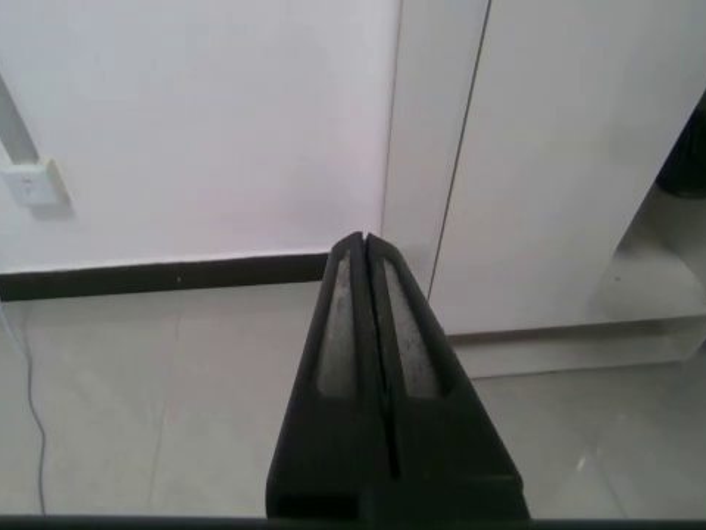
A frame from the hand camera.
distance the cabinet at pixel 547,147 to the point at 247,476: 63.8cm.
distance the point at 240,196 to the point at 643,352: 83.6cm.
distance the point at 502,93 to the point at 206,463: 68.0cm.
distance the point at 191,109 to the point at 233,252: 29.7cm.
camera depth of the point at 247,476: 74.1cm.
